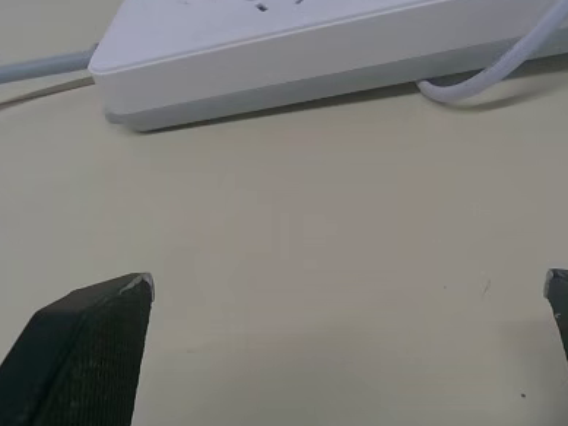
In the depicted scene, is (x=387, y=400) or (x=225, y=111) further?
(x=225, y=111)

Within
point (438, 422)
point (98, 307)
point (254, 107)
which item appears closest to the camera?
point (98, 307)

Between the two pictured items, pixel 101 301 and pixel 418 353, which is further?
pixel 418 353

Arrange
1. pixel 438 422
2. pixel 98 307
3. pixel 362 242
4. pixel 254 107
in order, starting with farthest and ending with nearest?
pixel 254 107, pixel 362 242, pixel 438 422, pixel 98 307

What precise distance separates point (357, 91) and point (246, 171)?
0.048 m

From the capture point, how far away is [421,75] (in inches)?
7.55

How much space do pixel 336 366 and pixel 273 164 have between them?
0.275 feet

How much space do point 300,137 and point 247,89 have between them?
0.025m

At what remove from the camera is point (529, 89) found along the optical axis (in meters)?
0.185

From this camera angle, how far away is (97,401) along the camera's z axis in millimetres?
75

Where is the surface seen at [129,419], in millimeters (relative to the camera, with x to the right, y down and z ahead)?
(-24, 32, 89)

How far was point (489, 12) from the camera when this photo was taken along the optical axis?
17.7cm

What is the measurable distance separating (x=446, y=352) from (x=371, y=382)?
0.057 ft

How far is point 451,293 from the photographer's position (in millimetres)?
133

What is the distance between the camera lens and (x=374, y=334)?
12.9 centimetres

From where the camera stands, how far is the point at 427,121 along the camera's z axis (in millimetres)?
186

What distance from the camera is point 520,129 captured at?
0.569 ft

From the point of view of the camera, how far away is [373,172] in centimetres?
17.5

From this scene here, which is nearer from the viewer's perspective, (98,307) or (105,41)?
(98,307)

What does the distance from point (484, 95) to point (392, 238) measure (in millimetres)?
68

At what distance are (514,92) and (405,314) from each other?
95 mm

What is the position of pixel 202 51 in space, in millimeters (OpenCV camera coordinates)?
(-27, -53, 194)

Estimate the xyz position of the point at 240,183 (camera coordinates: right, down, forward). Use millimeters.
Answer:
(-14, -10, 187)
